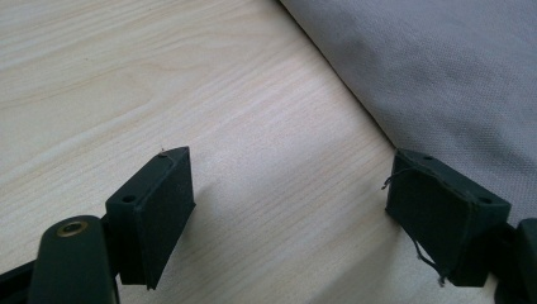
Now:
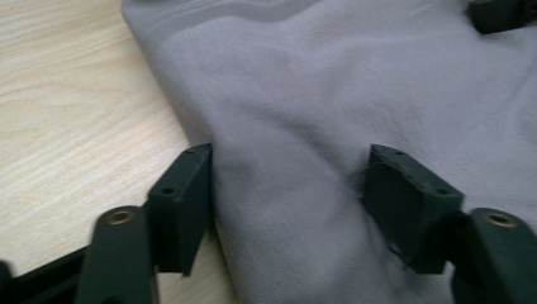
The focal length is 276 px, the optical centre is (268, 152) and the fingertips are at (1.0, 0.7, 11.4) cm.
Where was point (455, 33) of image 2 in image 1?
out of view
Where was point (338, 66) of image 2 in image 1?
out of view
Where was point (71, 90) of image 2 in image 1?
[225, 36]
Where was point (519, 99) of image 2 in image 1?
out of view
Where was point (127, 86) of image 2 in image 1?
[270, 31]
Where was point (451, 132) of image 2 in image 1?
out of view
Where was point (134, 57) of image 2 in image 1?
[269, 10]
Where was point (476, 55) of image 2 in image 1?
out of view
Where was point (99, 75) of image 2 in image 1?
[244, 24]
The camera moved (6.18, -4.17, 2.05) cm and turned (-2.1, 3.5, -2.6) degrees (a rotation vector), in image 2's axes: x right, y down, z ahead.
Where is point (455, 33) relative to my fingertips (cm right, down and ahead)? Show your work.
Same point in image 1: out of view, so can't triangulate
Depth by eye ≈ 14.3 cm
Right of the camera = (x - centre x) * depth / focal length = (455 - 268) * 14.3 / 276 = 9.7 cm
Down from the camera = (y - centre y) * depth / focal length = (33 - 152) * 14.3 / 276 = -6.2 cm
From the fingertips = (right, down, depth) - fingertips = (9.7, -6.2, 14.3) - (1.0, 0.7, 11.4) = (8.7, -6.9, 2.9) cm
Between the fingers? no
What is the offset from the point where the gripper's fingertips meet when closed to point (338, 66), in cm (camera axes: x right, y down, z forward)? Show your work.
Same point in image 1: out of view, so can't triangulate
Depth by eye ≈ 11.3 cm
Right of the camera = (x - centre x) * depth / focal length = (338 - 268) * 11.3 / 276 = 2.9 cm
Down from the camera = (y - centre y) * depth / focal length = (66 - 152) * 11.3 / 276 = -3.5 cm
From the fingertips = (right, down, depth) - fingertips = (2.9, -3.5, 11.3) - (1.0, 0.7, 11.4) = (1.9, -4.2, -0.1) cm
Between the fingers? no
